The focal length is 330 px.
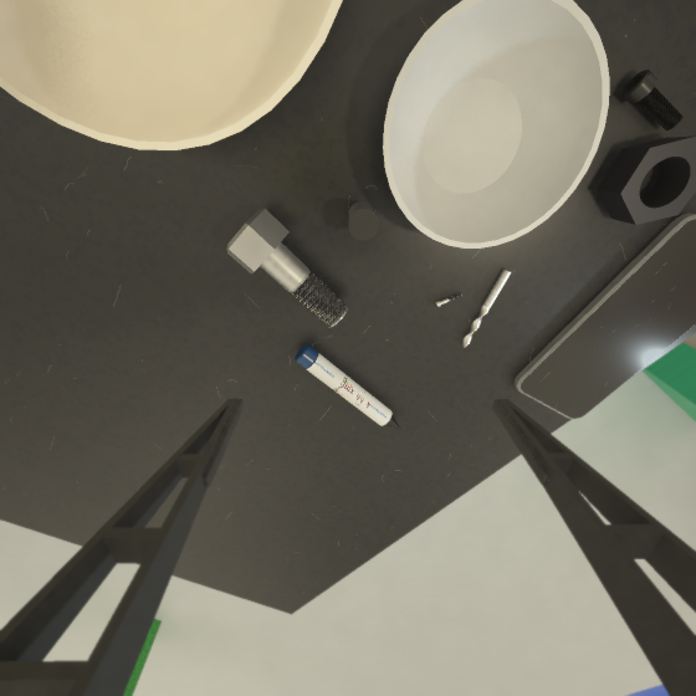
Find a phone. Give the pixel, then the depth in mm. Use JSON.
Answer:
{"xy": [619, 327], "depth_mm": 236}

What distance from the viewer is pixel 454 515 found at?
5.462 ft

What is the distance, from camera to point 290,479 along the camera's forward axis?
1.070 ft

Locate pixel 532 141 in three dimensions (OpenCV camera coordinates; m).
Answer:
(0.099, -0.111, 0.180)

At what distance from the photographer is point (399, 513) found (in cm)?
35.5

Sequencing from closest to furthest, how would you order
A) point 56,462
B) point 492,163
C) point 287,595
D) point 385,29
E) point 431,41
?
1. point 431,41
2. point 385,29
3. point 492,163
4. point 56,462
5. point 287,595

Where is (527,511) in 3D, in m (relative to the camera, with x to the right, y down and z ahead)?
(0.888, 0.808, 1.654)

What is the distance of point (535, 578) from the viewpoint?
1.977 meters

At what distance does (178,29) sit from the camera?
159 mm

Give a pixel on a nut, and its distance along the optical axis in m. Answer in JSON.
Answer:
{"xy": [666, 187], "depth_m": 0.190}

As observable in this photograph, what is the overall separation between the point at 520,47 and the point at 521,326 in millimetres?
159

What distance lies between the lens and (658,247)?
0.209 m

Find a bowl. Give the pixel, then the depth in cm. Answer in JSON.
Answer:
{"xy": [495, 118], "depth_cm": 17.8}

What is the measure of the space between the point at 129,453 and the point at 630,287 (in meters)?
0.419

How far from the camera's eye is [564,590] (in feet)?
6.739

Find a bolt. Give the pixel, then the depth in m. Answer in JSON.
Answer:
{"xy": [283, 265], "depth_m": 0.196}

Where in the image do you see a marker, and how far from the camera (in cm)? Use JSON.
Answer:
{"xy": [344, 387], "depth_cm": 25.3}

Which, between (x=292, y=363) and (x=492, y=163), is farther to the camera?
(x=292, y=363)

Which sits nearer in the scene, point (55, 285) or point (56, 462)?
point (55, 285)

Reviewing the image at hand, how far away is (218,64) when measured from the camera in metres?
0.162

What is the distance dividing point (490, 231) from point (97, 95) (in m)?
0.201

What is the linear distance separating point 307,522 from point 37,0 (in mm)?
412
